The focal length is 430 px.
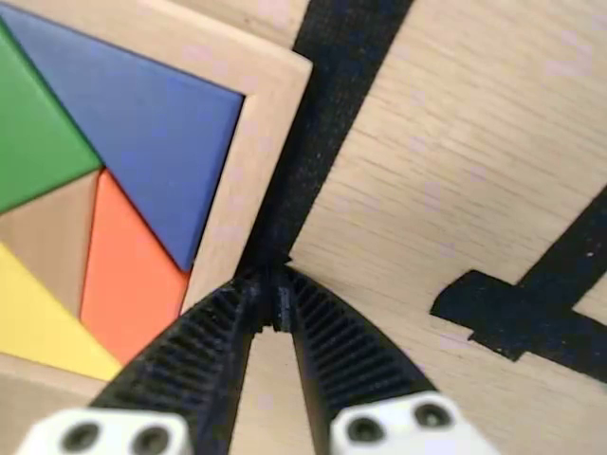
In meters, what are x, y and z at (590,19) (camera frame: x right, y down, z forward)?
(0.057, -0.040, 0.084)

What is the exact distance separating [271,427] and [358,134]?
114 millimetres

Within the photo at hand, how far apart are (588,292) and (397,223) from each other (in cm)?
5.7

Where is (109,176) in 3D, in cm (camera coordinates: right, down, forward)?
(-4.2, -1.0, 9.5)

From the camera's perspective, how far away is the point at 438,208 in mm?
107

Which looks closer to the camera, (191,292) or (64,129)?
(64,129)

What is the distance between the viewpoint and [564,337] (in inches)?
4.96

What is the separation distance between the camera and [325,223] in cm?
11.1

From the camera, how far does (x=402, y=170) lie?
10.2 centimetres

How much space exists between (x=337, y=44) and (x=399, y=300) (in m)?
0.071

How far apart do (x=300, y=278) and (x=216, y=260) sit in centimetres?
2.2

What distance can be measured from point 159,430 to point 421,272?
0.248ft

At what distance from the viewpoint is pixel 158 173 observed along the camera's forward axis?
0.094 meters

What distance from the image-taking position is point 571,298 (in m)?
0.119

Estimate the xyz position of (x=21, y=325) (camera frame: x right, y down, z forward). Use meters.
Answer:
(-0.079, 0.030, 0.123)

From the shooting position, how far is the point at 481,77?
91 millimetres

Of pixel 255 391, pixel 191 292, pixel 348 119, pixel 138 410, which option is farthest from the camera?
pixel 255 391

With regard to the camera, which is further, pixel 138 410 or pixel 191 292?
pixel 191 292

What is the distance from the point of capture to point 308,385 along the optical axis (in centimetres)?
8.9

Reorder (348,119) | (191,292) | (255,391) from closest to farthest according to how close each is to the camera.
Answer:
(348,119)
(191,292)
(255,391)

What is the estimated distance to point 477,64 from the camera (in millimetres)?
89

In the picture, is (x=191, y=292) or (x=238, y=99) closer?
(x=238, y=99)

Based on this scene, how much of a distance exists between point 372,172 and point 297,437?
4.27 inches
